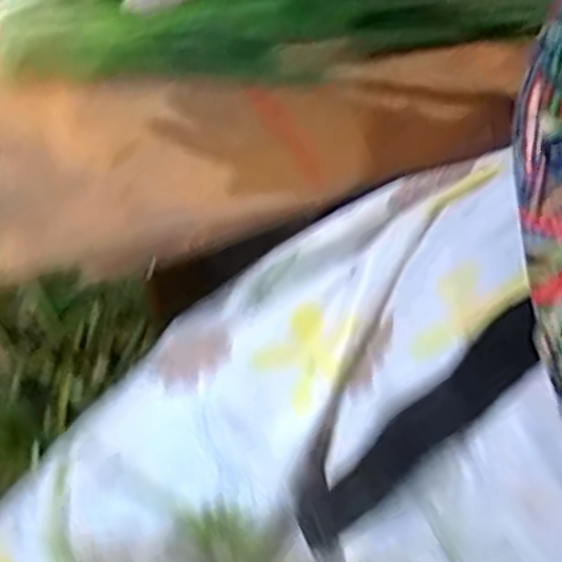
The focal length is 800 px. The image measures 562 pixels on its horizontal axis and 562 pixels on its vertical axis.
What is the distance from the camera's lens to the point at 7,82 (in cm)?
55.7

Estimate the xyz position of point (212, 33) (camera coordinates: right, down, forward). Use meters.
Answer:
(-0.049, -0.174, 0.567)

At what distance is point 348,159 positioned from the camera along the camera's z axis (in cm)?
55.0

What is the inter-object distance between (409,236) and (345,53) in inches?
7.31

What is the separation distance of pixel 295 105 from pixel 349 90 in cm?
4.0

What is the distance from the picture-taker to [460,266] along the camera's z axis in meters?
0.378

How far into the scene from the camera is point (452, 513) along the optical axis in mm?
375

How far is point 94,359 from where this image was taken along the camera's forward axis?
886mm

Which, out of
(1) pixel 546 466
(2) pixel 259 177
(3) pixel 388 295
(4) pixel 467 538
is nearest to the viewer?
(1) pixel 546 466

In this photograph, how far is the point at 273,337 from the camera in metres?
0.482

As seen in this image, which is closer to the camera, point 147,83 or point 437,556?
point 437,556

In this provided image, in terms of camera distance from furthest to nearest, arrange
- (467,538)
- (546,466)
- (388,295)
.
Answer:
1. (388,295)
2. (467,538)
3. (546,466)

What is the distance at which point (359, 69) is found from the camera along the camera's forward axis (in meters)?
0.578

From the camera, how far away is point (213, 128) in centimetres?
55.8

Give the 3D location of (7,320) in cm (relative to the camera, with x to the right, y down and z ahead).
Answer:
(-28.8, 4.2, 82.4)

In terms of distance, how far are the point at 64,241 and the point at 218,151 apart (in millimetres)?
122

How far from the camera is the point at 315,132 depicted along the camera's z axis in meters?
0.554

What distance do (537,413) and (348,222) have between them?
233 mm

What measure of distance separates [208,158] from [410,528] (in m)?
0.273

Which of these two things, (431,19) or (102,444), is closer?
(102,444)

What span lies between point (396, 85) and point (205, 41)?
0.451 feet

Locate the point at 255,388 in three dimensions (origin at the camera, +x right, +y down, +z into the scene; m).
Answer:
(-0.015, 0.064, 0.479)
